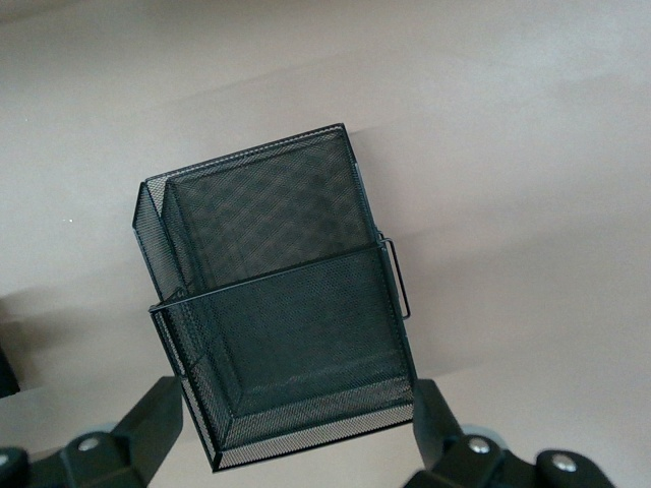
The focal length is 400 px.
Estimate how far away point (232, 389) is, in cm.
54.4
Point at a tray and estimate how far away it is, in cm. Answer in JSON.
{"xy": [280, 315], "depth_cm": 54.6}
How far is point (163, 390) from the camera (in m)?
0.135
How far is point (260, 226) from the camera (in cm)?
53.5
